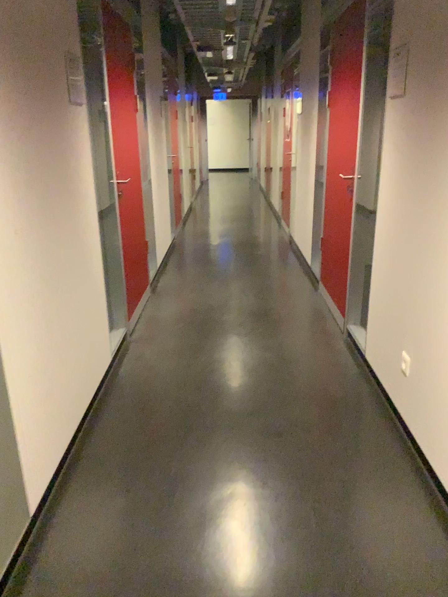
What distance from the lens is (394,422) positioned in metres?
2.38

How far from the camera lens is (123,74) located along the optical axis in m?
3.39

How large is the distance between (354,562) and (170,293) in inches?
116

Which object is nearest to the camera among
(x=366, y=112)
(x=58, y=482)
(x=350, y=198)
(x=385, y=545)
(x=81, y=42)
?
(x=385, y=545)

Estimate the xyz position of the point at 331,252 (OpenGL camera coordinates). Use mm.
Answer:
(813, 301, -3725)

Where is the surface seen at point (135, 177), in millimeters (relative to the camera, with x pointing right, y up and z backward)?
(-646, 846, -3658)

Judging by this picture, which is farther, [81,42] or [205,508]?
[81,42]

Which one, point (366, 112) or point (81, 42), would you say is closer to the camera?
point (81, 42)

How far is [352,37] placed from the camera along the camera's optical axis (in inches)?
121

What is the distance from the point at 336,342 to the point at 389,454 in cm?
117

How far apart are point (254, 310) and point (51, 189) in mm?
2217

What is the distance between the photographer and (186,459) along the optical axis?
2164 millimetres

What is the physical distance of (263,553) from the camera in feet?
5.52

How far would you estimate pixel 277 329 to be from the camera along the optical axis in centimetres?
354

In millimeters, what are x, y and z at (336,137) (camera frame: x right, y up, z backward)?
(799, 1092, -3508)

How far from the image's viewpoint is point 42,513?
1844mm

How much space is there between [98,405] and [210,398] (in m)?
0.59

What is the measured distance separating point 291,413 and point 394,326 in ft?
2.19

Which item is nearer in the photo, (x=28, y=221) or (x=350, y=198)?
(x=28, y=221)

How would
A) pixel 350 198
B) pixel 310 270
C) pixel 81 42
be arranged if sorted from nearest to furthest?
pixel 81 42 < pixel 350 198 < pixel 310 270

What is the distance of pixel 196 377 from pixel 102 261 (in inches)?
34.0

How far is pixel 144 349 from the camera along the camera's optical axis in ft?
10.7

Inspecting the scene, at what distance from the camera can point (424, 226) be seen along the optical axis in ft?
6.48
